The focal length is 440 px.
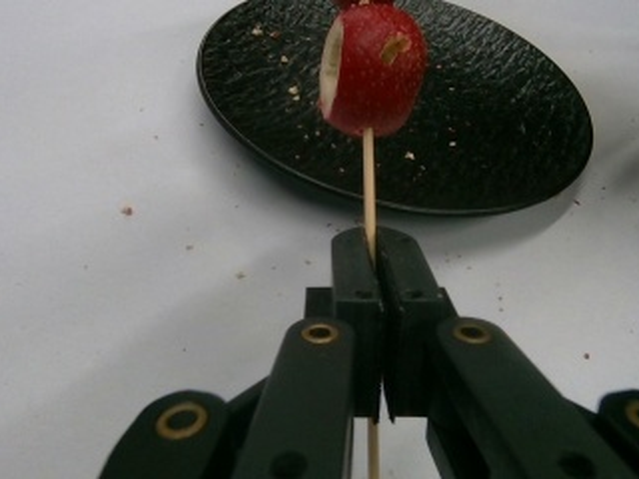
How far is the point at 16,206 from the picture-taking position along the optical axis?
17.4 centimetres

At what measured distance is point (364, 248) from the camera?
0.10 metres

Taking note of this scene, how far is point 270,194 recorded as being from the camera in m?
0.19

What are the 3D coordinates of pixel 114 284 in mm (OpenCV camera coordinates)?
(-74, 16, 157)

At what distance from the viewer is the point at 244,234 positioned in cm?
17.8

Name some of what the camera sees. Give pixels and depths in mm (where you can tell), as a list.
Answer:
- plate [502, 120]: 233 mm
- thin wooden skewer [366, 180]

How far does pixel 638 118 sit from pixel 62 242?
0.33 meters

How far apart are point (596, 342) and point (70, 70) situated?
283 mm

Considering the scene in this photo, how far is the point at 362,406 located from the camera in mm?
79

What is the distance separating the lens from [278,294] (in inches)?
6.41

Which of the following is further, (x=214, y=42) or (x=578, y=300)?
(x=214, y=42)

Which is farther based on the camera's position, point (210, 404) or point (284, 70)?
point (284, 70)

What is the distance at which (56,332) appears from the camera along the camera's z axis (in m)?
0.14

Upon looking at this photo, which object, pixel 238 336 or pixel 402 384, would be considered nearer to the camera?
pixel 402 384

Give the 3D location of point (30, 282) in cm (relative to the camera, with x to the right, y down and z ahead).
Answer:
(-10.2, 1.5, 15.4)

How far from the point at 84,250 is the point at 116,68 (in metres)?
0.12

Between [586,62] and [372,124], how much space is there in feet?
0.97

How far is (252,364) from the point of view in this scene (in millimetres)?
145
